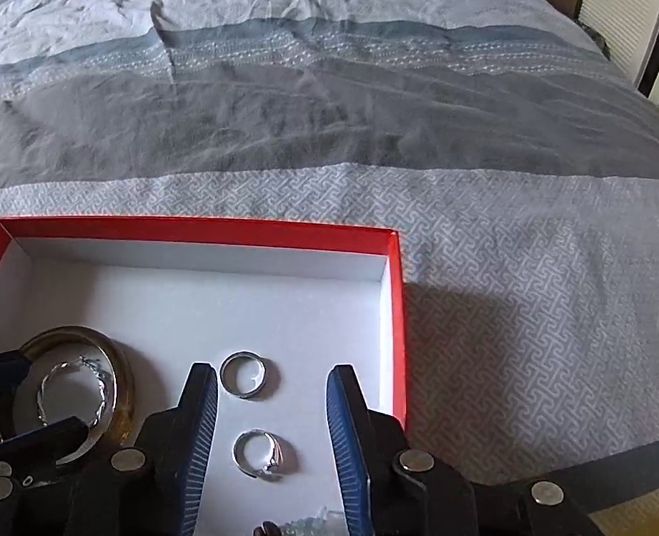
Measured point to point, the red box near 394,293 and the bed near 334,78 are 220 millimeters apart.
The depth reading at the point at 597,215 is 244 millimeters.
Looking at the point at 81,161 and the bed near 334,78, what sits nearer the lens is the point at 81,161.
